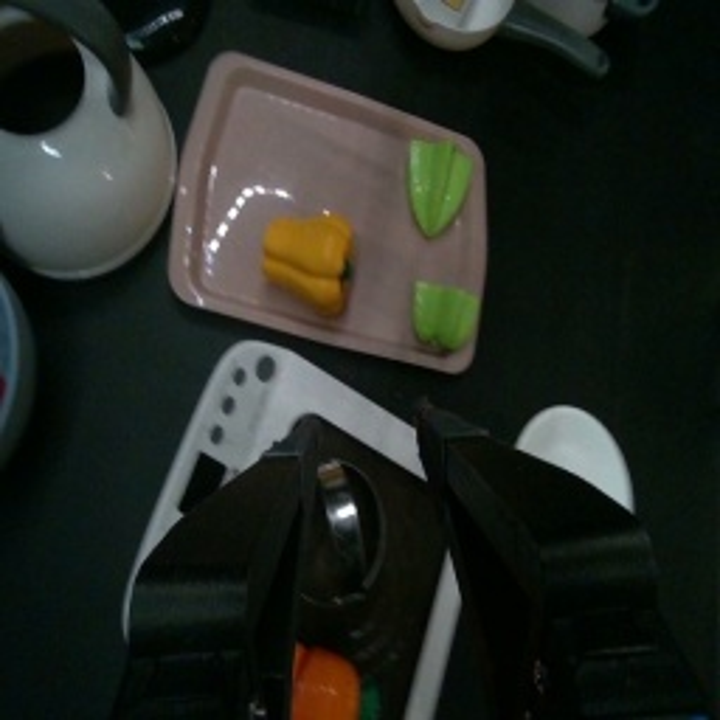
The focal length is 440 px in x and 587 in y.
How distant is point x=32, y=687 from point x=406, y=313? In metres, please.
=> 0.314m
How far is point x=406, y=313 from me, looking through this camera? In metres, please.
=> 0.356m
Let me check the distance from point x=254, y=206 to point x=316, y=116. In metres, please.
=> 0.081m
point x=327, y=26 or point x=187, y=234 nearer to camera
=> point x=187, y=234
